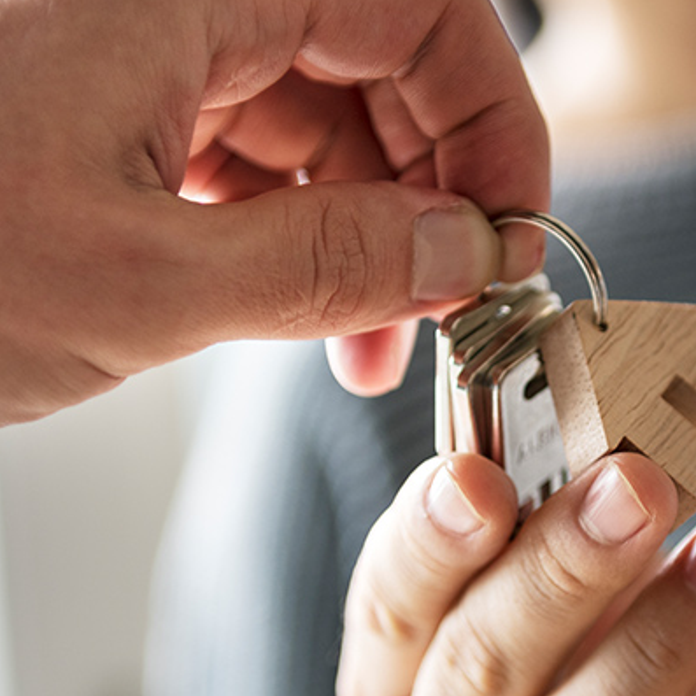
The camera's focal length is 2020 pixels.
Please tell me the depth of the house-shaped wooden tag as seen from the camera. Roughly 33.3 centimeters.
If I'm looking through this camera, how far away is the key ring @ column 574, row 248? That's 34.6 centimeters.
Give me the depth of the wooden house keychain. The depth is 32.8 centimeters.
